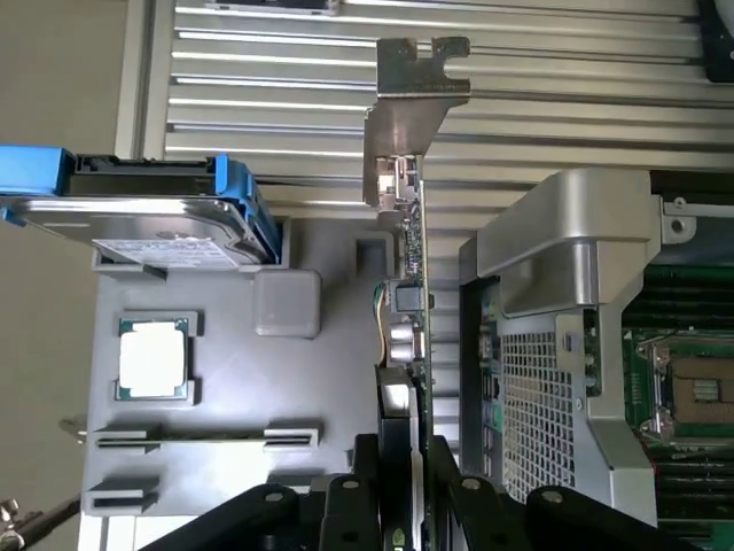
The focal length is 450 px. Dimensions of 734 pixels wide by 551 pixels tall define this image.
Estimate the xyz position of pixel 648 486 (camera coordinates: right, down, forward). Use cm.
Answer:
(10.4, 7.6, 16.5)

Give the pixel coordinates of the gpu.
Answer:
(414, 287)

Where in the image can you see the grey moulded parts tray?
[228,390]

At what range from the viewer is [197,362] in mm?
316

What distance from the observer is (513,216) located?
9.10 inches

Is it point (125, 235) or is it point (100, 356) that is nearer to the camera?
point (125, 235)

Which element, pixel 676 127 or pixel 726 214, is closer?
pixel 726 214

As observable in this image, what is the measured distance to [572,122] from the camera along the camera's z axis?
1.215 ft

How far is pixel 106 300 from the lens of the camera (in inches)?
12.43

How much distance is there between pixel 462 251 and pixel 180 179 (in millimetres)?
206

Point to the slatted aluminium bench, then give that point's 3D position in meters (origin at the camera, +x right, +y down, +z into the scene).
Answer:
(287,92), at (-0.063, -0.150, 0.358)

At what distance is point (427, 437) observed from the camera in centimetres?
12.3

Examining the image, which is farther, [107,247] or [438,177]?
[438,177]

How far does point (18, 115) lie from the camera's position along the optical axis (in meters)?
1.24

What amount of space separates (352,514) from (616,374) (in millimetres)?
144

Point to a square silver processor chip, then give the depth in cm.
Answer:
(155, 356), 30.0 cm

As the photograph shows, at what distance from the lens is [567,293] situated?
190 millimetres

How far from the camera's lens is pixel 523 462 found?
24.4 cm

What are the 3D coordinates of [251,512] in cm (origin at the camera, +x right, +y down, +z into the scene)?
(-2.4, 4.8, 9.3)

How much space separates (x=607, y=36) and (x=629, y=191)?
0.29m

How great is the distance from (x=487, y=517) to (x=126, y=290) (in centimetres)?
30.3
